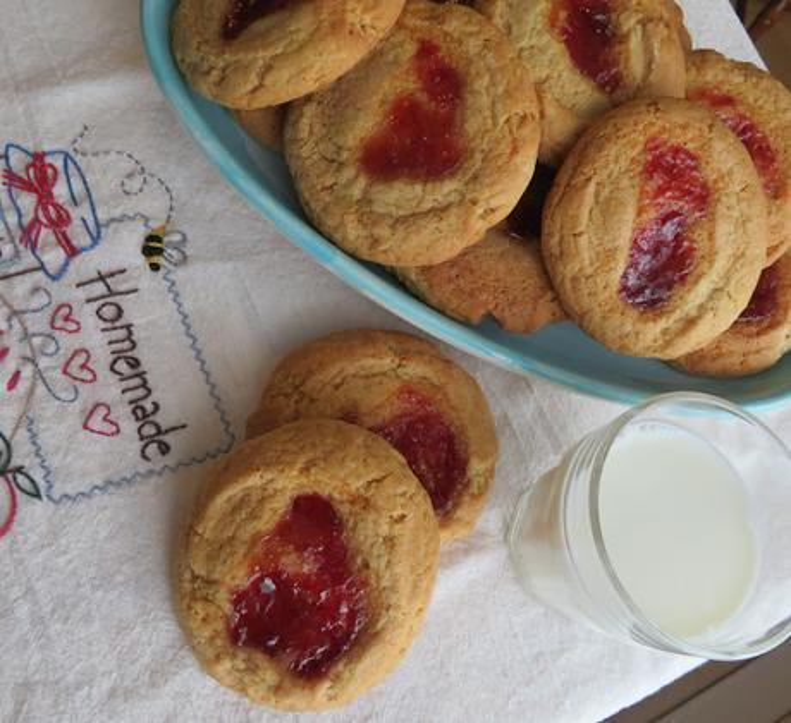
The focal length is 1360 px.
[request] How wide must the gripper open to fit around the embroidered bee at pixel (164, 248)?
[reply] around 0.015 meters
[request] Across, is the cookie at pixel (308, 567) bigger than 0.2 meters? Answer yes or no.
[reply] no
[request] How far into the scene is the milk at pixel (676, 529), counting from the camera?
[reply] around 0.390 meters
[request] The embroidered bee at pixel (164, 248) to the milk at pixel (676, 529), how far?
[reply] around 0.176 meters
